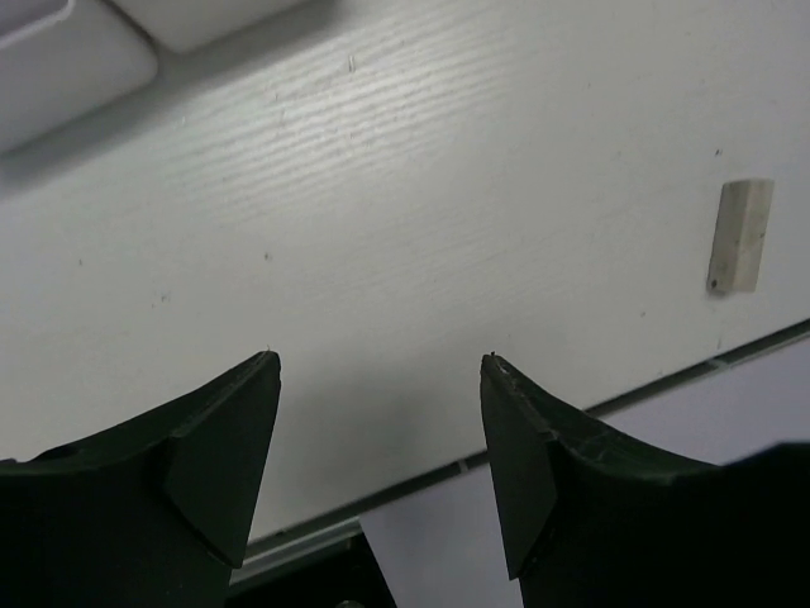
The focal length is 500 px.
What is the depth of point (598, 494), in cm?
6.1
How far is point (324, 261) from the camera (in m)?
0.243
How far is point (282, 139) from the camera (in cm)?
23.4
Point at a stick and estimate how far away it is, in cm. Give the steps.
Location: (742, 236)
Opposite edges: (730, 294), (749, 179)
Apparent size = √((749 - 730)² + (294 - 179)²) = 117 px
True size ≈ 5.5 cm
Distance = focal length × true size / apparent size = 500 × 5.5 / 117 = 23.5 cm
